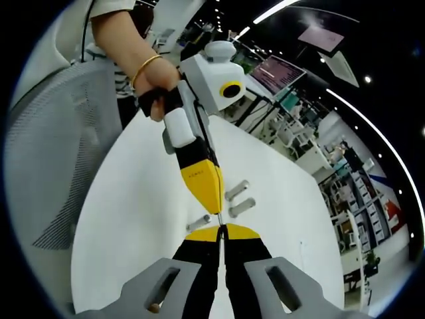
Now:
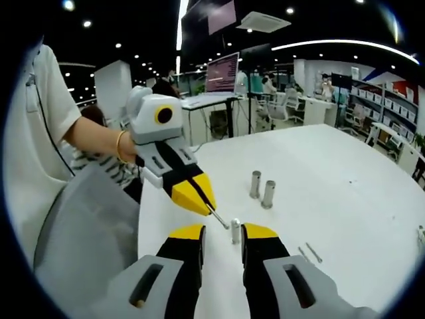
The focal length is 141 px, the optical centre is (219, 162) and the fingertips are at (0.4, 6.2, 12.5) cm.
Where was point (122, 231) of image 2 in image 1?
[88, 137]
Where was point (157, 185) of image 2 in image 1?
[180, 141]
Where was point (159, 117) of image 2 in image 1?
[226, 89]
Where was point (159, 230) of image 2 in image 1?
[128, 171]
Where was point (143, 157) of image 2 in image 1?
[183, 100]
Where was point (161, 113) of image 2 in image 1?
[232, 86]
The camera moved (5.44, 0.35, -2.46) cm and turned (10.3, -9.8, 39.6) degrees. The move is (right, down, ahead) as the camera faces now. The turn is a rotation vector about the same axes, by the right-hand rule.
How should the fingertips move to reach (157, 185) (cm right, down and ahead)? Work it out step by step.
Match in image 1: (180, 141)
Lens distortion: small
Corrected for the turn = (180, 141) rotated by (-10.3, 9.8, -39.6) degrees = (207, 186)
Disparity in x = 207 - 157 = 50 px
Pixels from centre = 207 - 219 = -12 px
Depth = (focal length × move right - pixels from centre × move ahead) / disparity = (141 × 5.44 - (-12) × (-2.46)) / 50 = (767.04 - 29.52) / 50 = 737.52 / 50 = 14.8 cm
Right of the camera ≈ -7.0 cm
Down from the camera ≈ 2.6 cm
Offset = (right, down, depth) - fingertips = (-7.0, 2.6, 14.8) - (0.4, 6.2, 12.5) = (-7.4, -3.6, 2.3) cm
Between the fingers? no
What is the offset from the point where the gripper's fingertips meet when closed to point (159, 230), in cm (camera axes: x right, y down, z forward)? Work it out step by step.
Match in image 1: (128, 171)
Lens distortion: significant, but it mostly cancels in the depth
Corrected for the turn = (128, 171) rotated by (-10.3, 9.8, -39.6) degrees = (187, 241)
Disparity in x = 187 - 159 = 28 px
Pixels from centre = 187 - 219 = -32 px
Depth = (focal length × move right - pixels from centre × move ahead) / disparity = (141 × 5.44 - (-32) × (-2.46)) / 28 = (767.04 - 78.72) / 28 = 688.32 / 28 = 24.6 cm
Right of the camera ≈ -12.3 cm
Down from the camera ≈ 14.0 cm
Offset = (right, down, depth) - fingertips = (-12.3, 14.0, 24.6) - (0.4, 6.2, 12.5) = (-12.7, 7.8, 12.1) cm
Between the fingers? no
